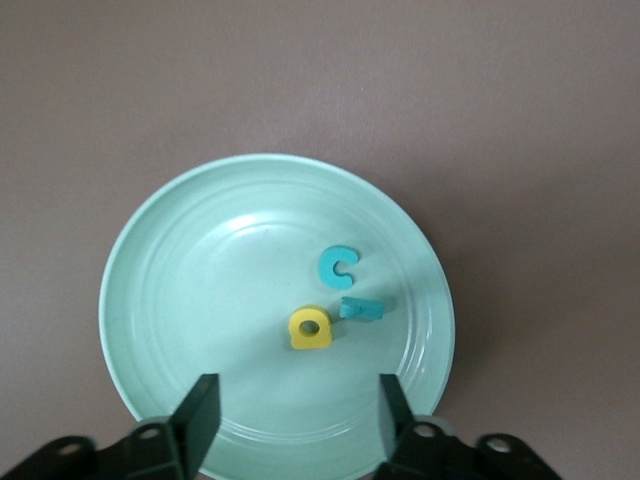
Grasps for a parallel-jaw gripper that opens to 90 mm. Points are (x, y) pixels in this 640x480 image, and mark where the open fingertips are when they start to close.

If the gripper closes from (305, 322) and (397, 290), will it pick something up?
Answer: No

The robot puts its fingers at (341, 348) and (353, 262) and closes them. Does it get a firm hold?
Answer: Yes

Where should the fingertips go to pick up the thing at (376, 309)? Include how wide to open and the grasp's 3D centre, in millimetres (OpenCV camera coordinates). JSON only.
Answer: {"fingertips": [[352, 287], [354, 326]], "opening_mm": 23, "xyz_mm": [17, 36, 223]}

